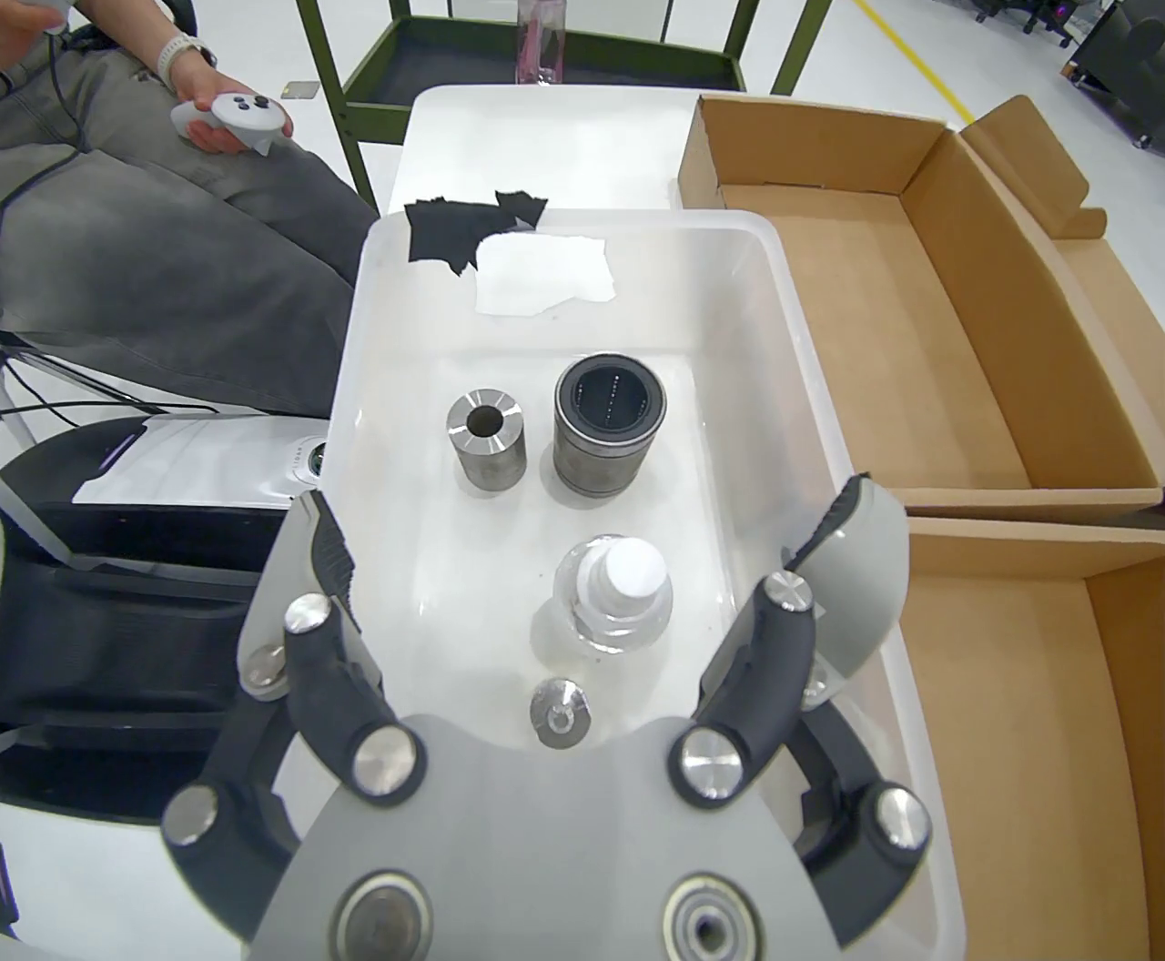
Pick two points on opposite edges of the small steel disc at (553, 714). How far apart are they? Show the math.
Physical size ≈ 2.2 cm
Edges: (532, 721), (587, 705)
Size in the image = √((587 − 532)² + (721 − 705)²) = 57 px
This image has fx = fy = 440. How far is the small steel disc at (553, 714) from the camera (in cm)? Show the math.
Distance = focal length × physical size / size in the image = 440 × 2.2 / 57 = 17.0 cm
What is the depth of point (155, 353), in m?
0.457
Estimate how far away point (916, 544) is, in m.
0.191
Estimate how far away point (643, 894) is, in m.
0.046
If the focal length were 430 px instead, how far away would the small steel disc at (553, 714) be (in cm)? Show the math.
Distance = focal length × physical size / size in the image = 430 × 2.2 / 57 = 16.6 cm
